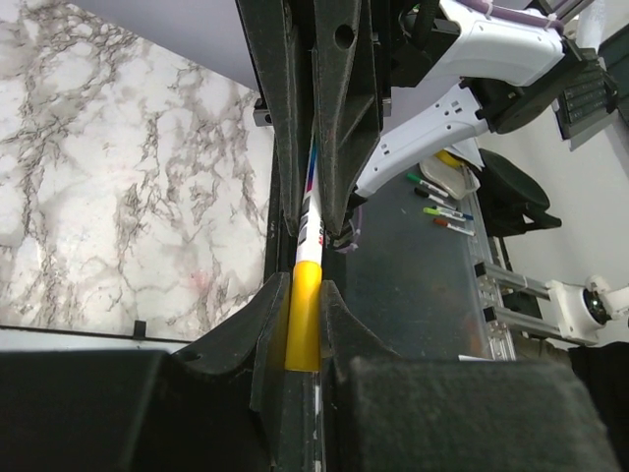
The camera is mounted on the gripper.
Query: Determine whether the point at (189, 355) or the point at (136, 61) is closer to the camera.
Result: The point at (189, 355).
Query: For this image, determine the depth of the point at (355, 42).
Result: Roughly 157 mm.
Query: Can you see whether the point at (3, 233) or the point at (366, 302) is farther from the camera?
Result: The point at (366, 302).
Query: The point at (366, 302) is how far from the point at (136, 61)?
Result: Roughly 564 mm.
Query: the depth at the point at (129, 95)?
Result: Roughly 598 mm.
Query: Depth estimate for the point at (152, 33), please.
Result: Roughly 678 mm.
